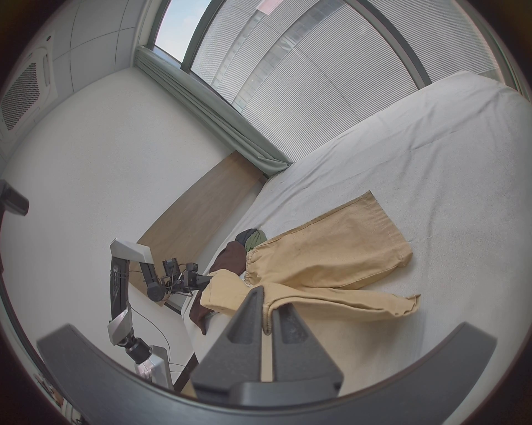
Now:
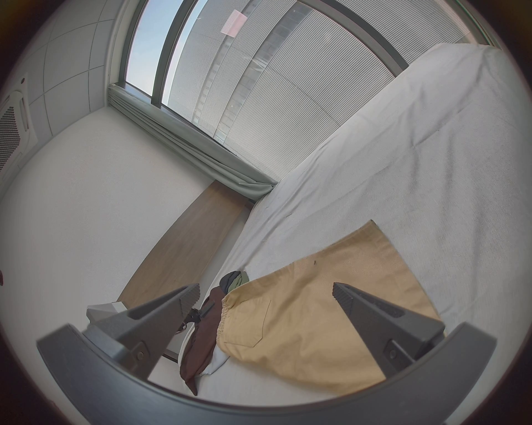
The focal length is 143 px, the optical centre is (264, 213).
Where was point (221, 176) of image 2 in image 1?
[242, 148]
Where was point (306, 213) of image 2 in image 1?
[321, 186]
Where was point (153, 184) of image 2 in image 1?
[176, 146]
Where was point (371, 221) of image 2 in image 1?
[369, 191]
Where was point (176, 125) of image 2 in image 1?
[205, 93]
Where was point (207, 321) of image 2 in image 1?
[224, 266]
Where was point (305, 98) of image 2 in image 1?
[333, 91]
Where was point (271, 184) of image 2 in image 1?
[287, 163]
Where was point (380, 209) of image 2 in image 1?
[377, 186]
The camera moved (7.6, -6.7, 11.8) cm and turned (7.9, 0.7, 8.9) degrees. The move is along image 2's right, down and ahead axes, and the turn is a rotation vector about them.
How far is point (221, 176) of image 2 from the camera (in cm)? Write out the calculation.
Match in image 1: (242, 148)
Lens distortion: small
With the camera's turn undone = (242, 148) rotated by (-7.9, -0.7, -8.9) degrees = (233, 174)
Parallax in x = 233 − 221 = 12 px
Pixels from centre = 233 − 264 = -31 px
Depth = (focal length × move right − pixels from centre × move ahead) / parallax = (143 × 7.6 − (-31) × 11.8) / 12 = (1086.8 − (-365.8)) / 12 = 1452.6 / 12 = 121.0 cm
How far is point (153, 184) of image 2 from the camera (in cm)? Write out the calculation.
Match in image 1: (176, 146)
Lens distortion: too large to triangulate
Depth by eye ≈ 101.4 cm
